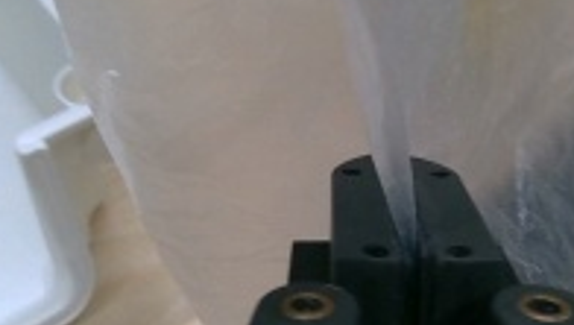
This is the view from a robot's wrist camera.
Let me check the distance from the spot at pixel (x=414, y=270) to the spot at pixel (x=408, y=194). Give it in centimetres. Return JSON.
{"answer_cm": 1.8}
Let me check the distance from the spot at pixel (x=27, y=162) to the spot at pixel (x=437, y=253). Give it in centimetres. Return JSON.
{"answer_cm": 12.2}
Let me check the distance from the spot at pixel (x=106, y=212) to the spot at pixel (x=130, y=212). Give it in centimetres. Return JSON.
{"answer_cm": 0.9}
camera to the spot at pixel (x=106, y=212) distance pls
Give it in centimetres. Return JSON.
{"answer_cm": 24.9}
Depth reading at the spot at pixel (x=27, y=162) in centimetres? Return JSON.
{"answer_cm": 16.9}
